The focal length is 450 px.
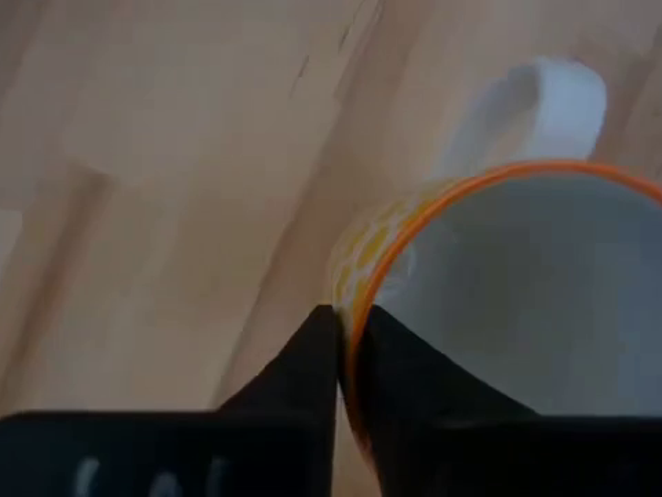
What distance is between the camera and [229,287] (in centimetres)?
18.7

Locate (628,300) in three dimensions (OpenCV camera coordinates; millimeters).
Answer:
(74, 13, 114)

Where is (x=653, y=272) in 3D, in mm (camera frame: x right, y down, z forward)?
(76, 6, 108)

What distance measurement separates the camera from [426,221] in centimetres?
9.1

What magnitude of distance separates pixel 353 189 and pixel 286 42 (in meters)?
0.07

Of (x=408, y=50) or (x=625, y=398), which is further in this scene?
(x=408, y=50)

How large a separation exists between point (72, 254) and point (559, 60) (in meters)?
0.24

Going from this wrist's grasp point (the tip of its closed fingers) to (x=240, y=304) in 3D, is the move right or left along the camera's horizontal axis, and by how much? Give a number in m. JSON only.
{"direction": "left", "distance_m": 0.044}

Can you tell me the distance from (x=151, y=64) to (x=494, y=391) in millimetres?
167

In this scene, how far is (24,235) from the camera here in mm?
163

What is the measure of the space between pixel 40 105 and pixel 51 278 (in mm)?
65

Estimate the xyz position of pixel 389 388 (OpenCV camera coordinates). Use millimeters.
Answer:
(9, 22, 70)

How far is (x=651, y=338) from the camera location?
11.1 centimetres

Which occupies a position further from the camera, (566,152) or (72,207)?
(72,207)

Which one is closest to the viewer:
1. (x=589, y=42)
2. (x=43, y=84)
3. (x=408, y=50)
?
(x=43, y=84)

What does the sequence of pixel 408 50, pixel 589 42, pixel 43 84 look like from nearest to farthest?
pixel 43 84
pixel 408 50
pixel 589 42

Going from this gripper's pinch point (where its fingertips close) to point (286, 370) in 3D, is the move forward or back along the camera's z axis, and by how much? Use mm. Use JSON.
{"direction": "back", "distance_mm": 38}

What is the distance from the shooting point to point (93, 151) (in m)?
0.17

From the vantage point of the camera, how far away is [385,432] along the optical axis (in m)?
0.08

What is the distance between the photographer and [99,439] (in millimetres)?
33

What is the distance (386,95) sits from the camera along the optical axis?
19.7cm

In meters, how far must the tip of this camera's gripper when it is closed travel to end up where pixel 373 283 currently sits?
0.02

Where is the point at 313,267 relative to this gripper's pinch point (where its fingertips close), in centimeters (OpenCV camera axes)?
(-1.3, -1.2, 8.6)

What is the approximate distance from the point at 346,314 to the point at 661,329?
77 mm

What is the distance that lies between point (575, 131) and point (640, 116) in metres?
0.17

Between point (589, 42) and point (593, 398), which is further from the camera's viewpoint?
point (589, 42)

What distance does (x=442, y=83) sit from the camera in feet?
0.67
